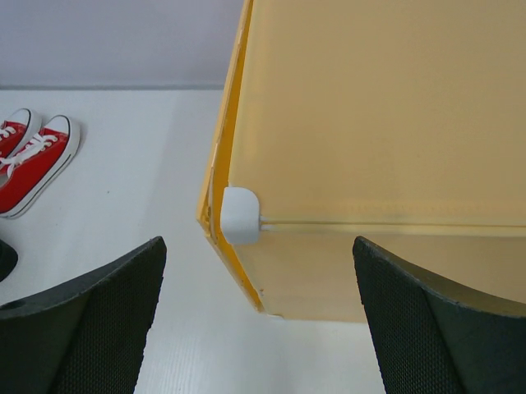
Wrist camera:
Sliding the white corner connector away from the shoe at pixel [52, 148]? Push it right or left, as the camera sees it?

Right

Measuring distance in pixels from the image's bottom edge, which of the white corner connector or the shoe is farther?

The shoe

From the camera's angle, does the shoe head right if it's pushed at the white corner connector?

Yes

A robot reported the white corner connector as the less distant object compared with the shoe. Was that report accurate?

Yes

